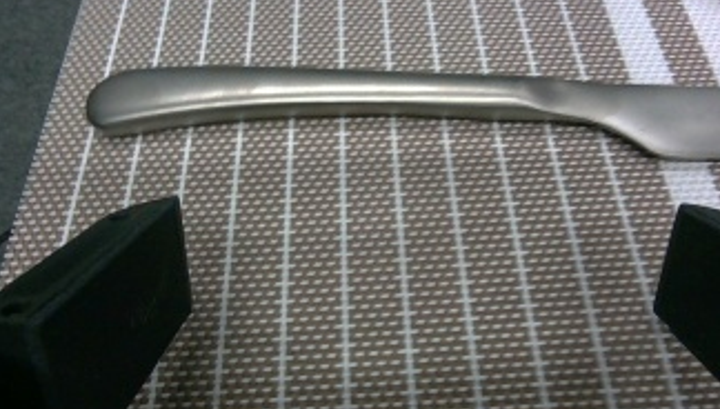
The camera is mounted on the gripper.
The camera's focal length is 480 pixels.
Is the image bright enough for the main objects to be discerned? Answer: Yes, the lighting is sufficient for the main objects to be clearly discerned.
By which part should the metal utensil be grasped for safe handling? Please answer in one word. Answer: Handle
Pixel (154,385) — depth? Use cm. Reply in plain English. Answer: Seen from the camera, pixel (154,385) lies at a depth of 9.9 cm.
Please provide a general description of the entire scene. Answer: A metal table knife lies horizontally across a woven brown and white placemat with pale stripes, and its blade extends beyond the right edge of the view. Two dark gripper fingers are visible at the lower left and right. A dark grey surface appears at the upper left corner.
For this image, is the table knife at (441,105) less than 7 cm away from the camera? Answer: no
